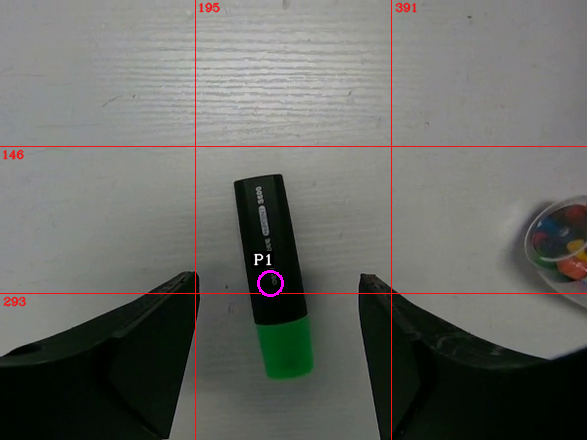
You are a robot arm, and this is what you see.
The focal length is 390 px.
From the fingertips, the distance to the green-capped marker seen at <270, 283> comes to 4.0 centimeters.
